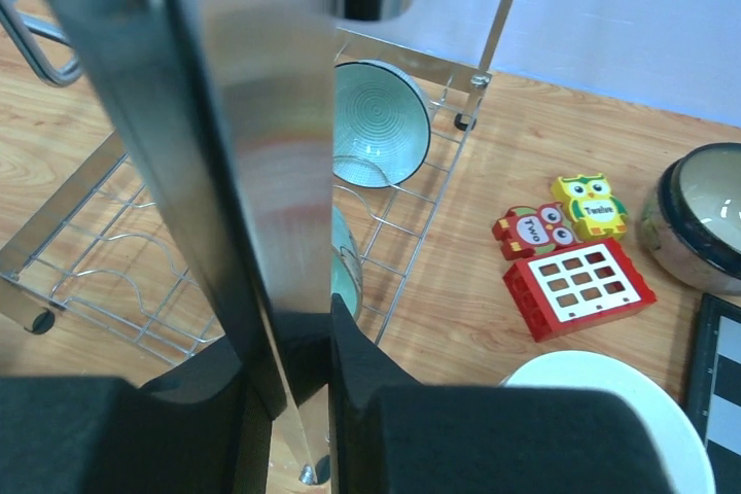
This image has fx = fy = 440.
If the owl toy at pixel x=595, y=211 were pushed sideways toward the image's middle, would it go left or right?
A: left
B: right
A
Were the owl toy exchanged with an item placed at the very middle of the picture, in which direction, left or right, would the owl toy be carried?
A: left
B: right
A
